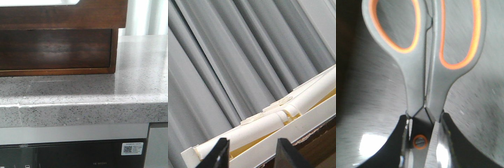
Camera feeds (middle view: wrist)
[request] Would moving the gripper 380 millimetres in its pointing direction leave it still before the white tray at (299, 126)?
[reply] No.
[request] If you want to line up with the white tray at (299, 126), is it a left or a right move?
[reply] right
